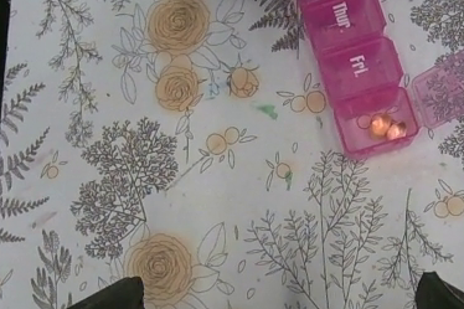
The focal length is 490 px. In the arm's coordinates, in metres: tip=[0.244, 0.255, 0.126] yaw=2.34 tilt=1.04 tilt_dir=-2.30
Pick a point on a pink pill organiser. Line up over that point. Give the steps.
Pink pill organiser: pixel (360, 66)
Spot straight below the gripper: (309, 296)
Error right in the picture ≈ 0.029 m
Error up in the picture ≈ 0.115 m
Picture right, in the arm's axes = (cos(yaw), sin(yaw)) = (cos(2.34), sin(2.34)) = (-0.696, 0.718)
Picture up, in the arm's axes = (-sin(yaw), cos(yaw)) = (-0.718, -0.696)
Move = error right · picture right + error up · picture up = 0.029 · (-0.696, 0.718) + 0.115 · (-0.718, -0.696) = (-0.103, -0.059) m
Target = tip + move = (0.244, 0.255) + (-0.103, -0.059) = (0.141, 0.196) m
Length of the move = √((-0.103)² + (-0.059)²) = 0.119 m
Lined up already (within 0.02 m)? 0.119 ≥ 0.02, so no
